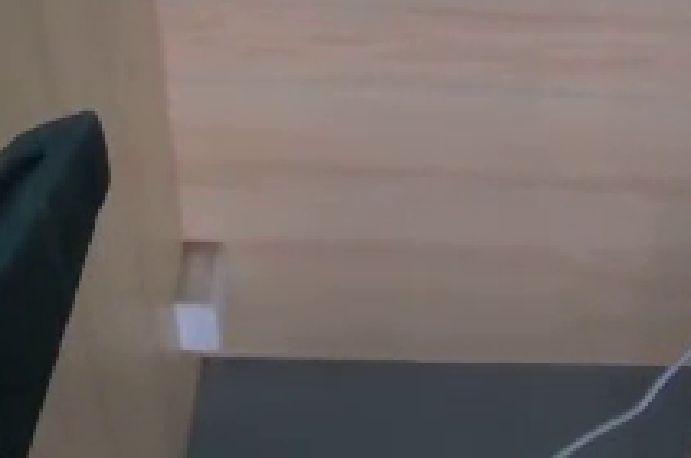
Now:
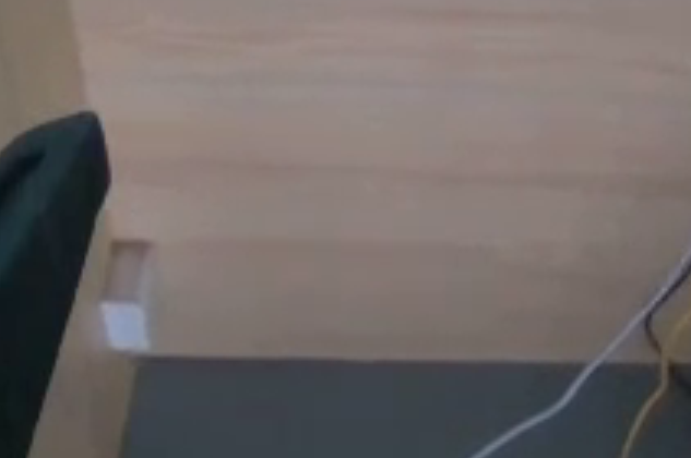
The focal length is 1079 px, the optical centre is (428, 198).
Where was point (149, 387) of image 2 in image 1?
[217, 388]
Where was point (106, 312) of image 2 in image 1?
[178, 313]
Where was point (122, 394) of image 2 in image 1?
[188, 395]
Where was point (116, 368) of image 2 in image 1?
[185, 368]
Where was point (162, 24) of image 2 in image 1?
[250, 28]
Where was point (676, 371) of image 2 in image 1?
out of view
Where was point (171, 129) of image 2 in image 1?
[253, 132]
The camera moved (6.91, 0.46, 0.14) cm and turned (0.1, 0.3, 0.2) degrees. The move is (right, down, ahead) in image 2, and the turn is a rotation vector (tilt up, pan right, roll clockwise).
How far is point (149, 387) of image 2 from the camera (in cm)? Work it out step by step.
In image 1: (217, 388)
Lens distortion: small
Without the rotation = (217, 388) rotated by (-0.1, -0.3, -0.2) degrees = (212, 391)
Disparity in x = 212 − 149 = 63 px
Pixels from centre = 212 − 428 = -216 px
Depth = (focal length × move right − pixels from centre × move ahead) ÷ disparity = (1079 × 6.91 − (-216) × 0.14) ÷ 63 = (7455.89 − (-30.24)) ÷ 63 = 7486.13 ÷ 63 = 118.8 cm
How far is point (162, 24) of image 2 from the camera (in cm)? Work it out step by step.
In image 1: (250, 28)
Lens distortion: small
Without the rotation = (250, 28) rotated by (-0.1, -0.3, -0.2) degrees = (244, 30)
Disparity in x = 244 − 162 = 82 px
Pixels from centre = 244 − 428 = -184 px
Depth = (focal length × move right − pixels from centre × move ahead) ÷ disparity = (1079 × 6.91 − (-184) × 0.14) ÷ 82 = (7455.89 − (-25.76)) ÷ 82 = 7481.65 ÷ 82 = 91.2 cm
